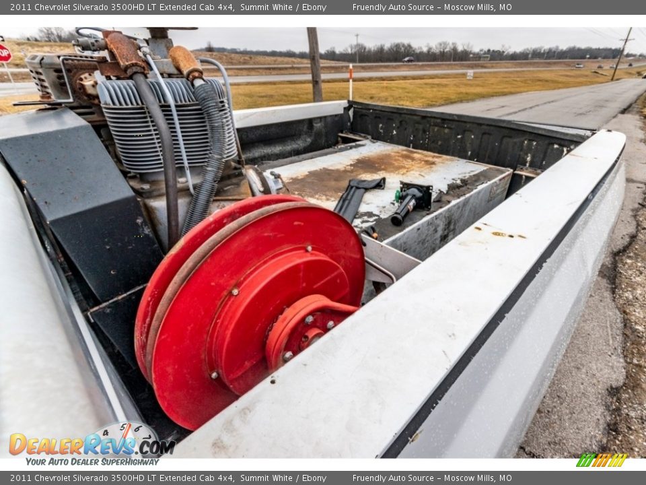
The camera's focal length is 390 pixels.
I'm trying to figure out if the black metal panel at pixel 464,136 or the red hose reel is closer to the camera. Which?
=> That would be the red hose reel.
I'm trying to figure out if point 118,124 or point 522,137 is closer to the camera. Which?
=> That would be point 118,124.
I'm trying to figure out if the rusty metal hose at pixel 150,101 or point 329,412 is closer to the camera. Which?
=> That would be point 329,412.
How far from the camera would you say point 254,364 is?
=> Roughly 78.8 centimetres from the viewpoint.
